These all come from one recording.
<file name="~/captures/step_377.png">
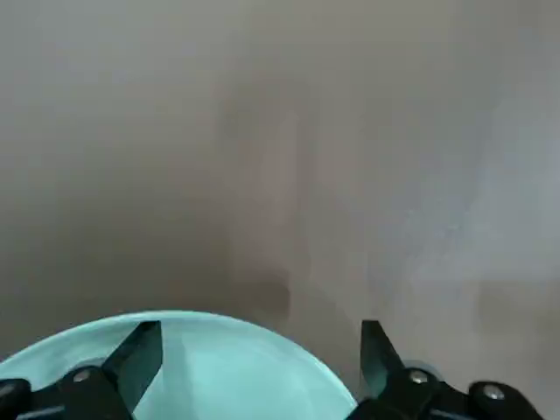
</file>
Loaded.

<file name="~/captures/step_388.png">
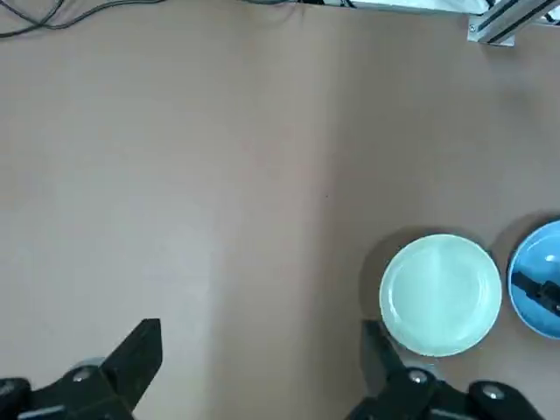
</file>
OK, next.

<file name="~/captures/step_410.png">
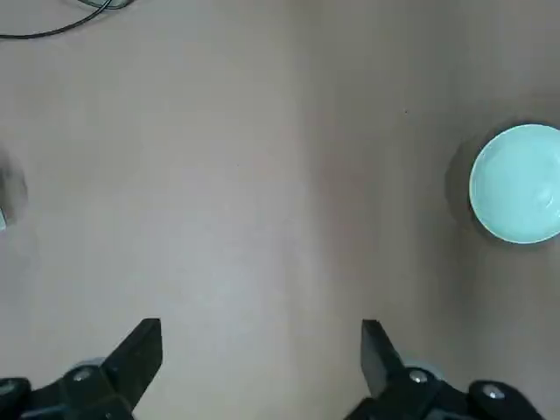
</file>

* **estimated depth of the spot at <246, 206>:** 23.1 in
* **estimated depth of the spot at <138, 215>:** 23.2 in
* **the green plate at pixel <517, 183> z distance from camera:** 22.7 in
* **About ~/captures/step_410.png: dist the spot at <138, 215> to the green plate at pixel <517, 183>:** 25.8 in
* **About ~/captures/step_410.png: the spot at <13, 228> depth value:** 23.3 in
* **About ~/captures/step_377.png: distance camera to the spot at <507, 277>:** 7.8 in
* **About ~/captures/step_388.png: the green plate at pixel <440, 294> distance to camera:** 21.8 in
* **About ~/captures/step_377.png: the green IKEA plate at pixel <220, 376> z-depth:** 6.0 in
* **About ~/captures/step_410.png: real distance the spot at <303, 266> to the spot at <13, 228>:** 20.2 in
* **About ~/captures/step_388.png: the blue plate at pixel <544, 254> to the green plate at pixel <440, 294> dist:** 7.4 in
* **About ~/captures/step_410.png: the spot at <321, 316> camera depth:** 24.0 in
